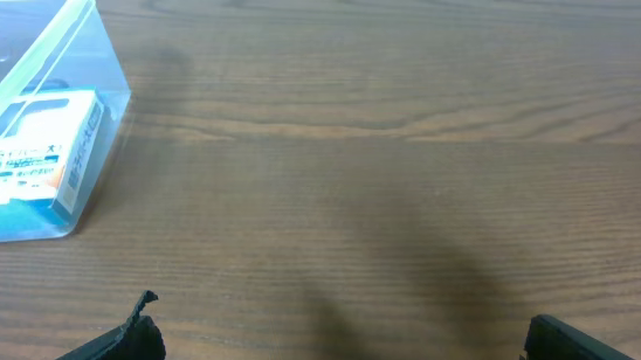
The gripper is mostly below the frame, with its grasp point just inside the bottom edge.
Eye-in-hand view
My fingers reach the box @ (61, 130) once I move 20.3 cm left, 1.0 cm up and 19.8 cm forward.
